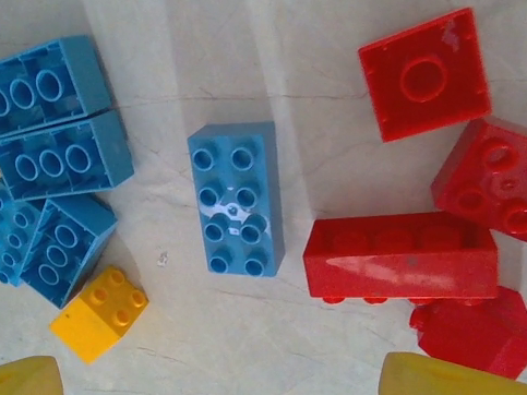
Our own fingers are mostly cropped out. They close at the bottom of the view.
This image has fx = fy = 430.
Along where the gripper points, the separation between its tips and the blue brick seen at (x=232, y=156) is 8.8 cm.
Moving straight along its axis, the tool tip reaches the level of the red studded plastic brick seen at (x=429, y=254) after 5.6 cm.
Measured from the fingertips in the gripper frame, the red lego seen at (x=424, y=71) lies 6.3 cm to the right, 5.4 cm up and 6.9 cm forward.
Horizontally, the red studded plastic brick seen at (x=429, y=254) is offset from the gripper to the right.
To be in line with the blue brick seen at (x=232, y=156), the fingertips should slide 0.6 cm to the right.
